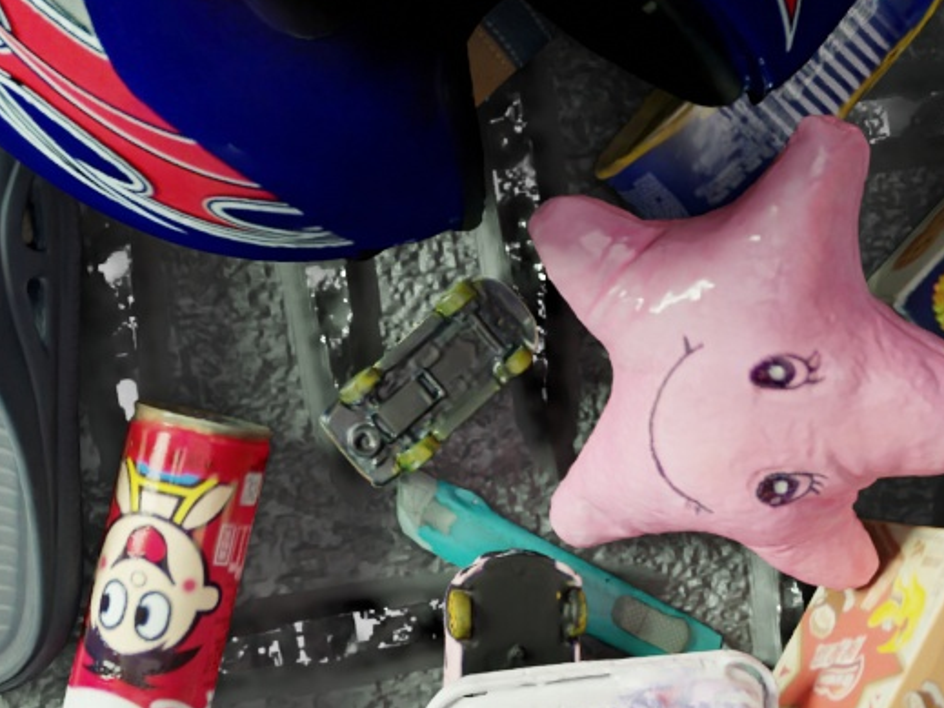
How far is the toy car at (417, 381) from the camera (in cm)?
63.8
